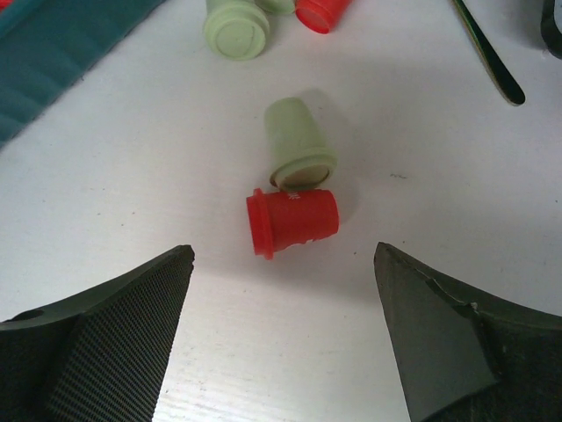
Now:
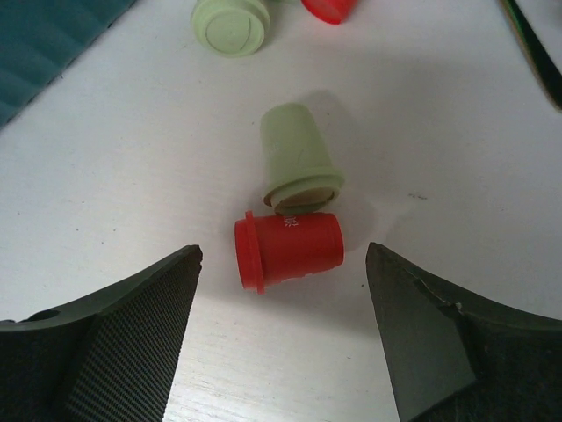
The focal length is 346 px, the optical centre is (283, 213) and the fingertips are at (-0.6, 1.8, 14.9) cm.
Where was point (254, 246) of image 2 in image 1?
[265, 217]
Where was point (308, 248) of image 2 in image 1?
[310, 217]
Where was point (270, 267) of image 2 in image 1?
[278, 235]
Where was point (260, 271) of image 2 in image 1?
[270, 238]
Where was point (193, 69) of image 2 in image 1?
[202, 71]
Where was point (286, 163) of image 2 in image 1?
[288, 146]
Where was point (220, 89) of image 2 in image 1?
[227, 88]
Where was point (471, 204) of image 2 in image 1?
[444, 182]
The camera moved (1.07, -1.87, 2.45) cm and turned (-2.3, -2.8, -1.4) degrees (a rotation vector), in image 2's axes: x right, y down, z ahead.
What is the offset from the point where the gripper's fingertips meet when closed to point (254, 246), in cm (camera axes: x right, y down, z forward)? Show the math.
Match in image 1: (265, 217)
Lens distortion: small
With the camera's turn undone = (265, 217) rotated by (2.3, 2.8, 1.4) degrees = (282, 203)
Disparity in y = 203 - 246 = -43 px
Pixels from centre = 203 - 213 = -10 px
Depth = (focal length * move down - pixels from centre * move ahead) / disparity = (346 * (-1.87) - (-10) * 2.45) / (-43) = (-647.02 - (-24.5)) / (-43) = -622.52 / (-43) = 14.5 cm
Right of the camera = (x - centre x) * depth / focal length = (254 - 283) * 14.5 / 346 = -1.2 cm
Down from the camera = (y - centre y) * depth / focal length = (246 - 213) * 14.5 / 346 = 1.4 cm
Offset = (right, down, depth) - fingertips = (-1.2, 1.4, 14.5) - (-0.6, 1.8, 14.9) = (-0.6, -0.4, -0.4) cm
Is that point where the fingertips would close? yes
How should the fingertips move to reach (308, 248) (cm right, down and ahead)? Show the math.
Match in image 1: (310, 217)
Lens distortion: small
With the camera's turn undone = (310, 217) rotated by (2.3, 2.8, 1.4) degrees = (327, 204)
Disparity in y = 204 - 248 = -44 px
Pixels from centre = 204 - 213 = -9 px
Depth = (focal length * move down - pixels from centre * move ahead) / disparity = (346 * (-1.87) - (-9) * 2.45) / (-44) = (-647.02 - (-22.05)) / (-44) = -624.97 / (-44) = 14.2 cm
Right of the camera = (x - centre x) * depth / focal length = (308 - 283) * 14.2 / 346 = 1.0 cm
Down from the camera = (y - centre y) * depth / focal length = (248 - 213) * 14.2 / 346 = 1.4 cm
Offset = (right, down, depth) - fingertips = (1.0, 1.4, 14.2) - (-0.6, 1.8, 14.9) = (1.6, -0.4, -0.7) cm
Is that point where the fingertips would close? yes
